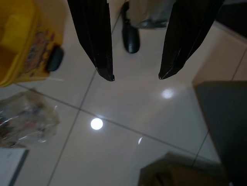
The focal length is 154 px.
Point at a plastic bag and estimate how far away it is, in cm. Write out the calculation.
Pixel: (27, 116)
Opposite edges: (30, 91), (30, 144)
Size in the image = 144 - 91 = 53 px
Real size ≈ 20.9 cm
Depth = focal length × real size / size in the image = 154 × 20.9 / 53 = 60.7 cm
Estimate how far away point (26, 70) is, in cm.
40.3
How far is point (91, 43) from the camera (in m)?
0.072
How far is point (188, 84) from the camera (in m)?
0.673
